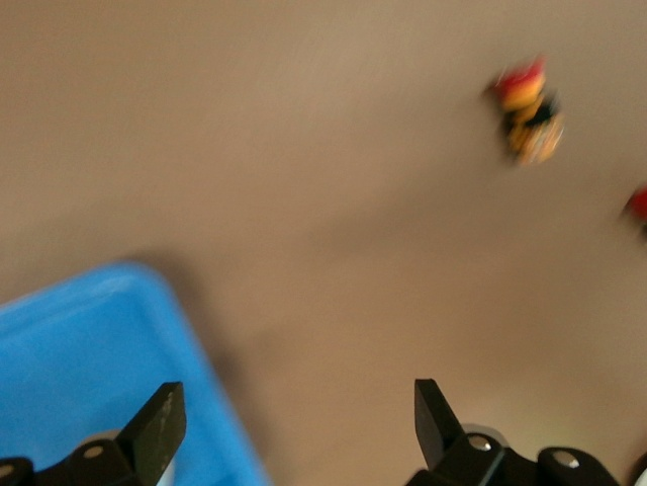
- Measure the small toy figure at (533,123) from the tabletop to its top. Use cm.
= 3.1
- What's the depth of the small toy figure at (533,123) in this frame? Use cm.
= 34.0
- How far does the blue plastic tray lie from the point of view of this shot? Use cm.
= 29.5
